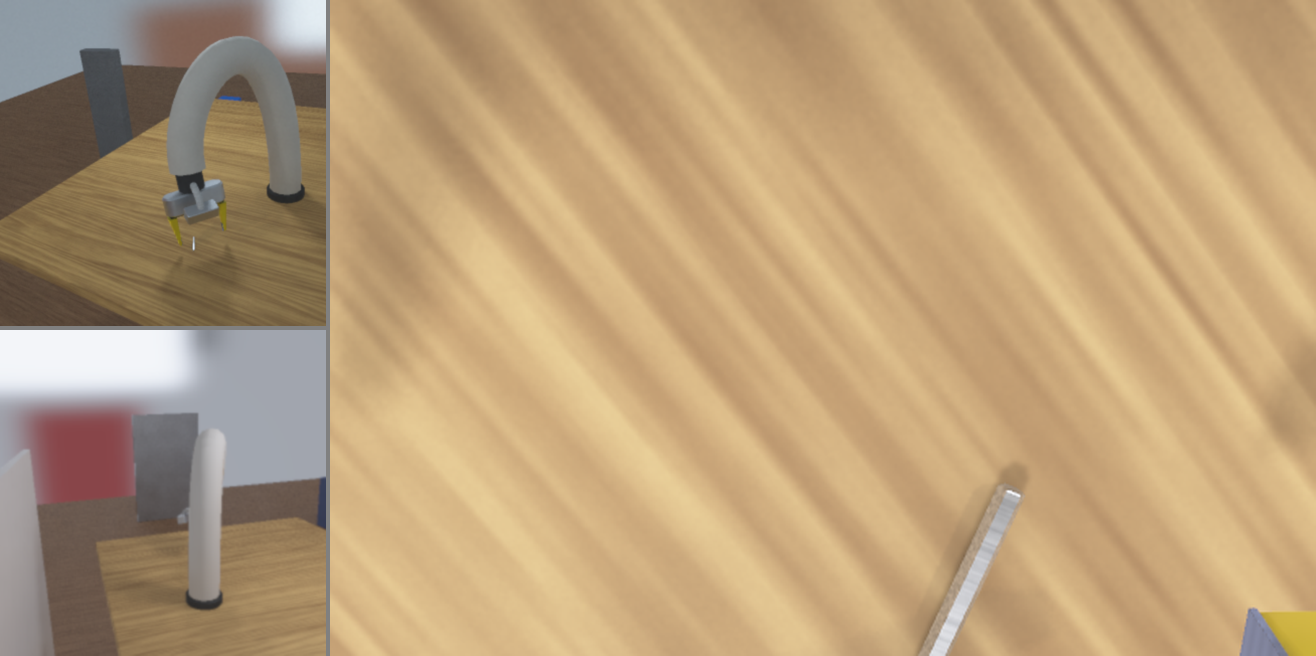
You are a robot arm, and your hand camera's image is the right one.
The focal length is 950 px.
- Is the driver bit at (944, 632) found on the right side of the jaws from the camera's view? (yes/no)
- yes
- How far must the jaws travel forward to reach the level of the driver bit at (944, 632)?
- 1.4 cm
